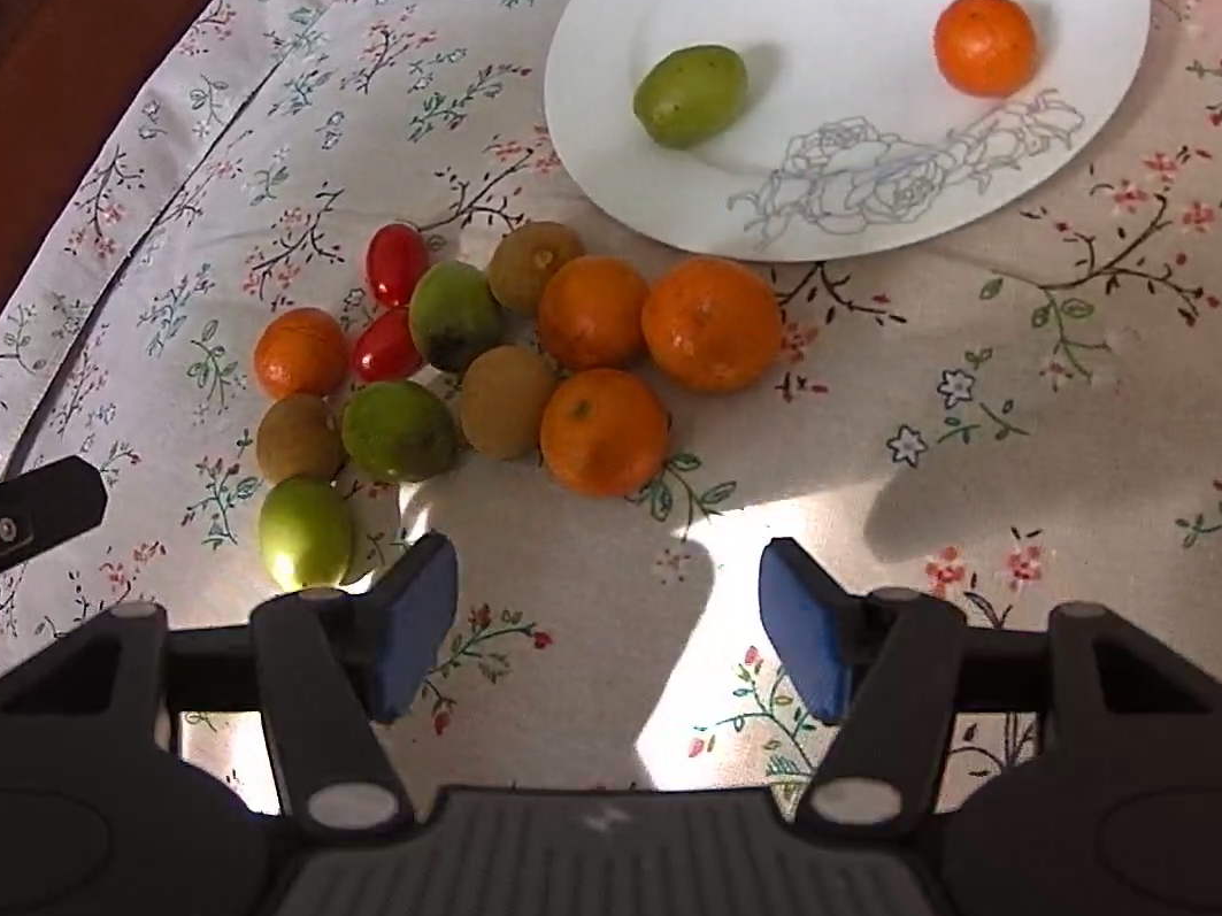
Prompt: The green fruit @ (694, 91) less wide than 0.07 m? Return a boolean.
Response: True

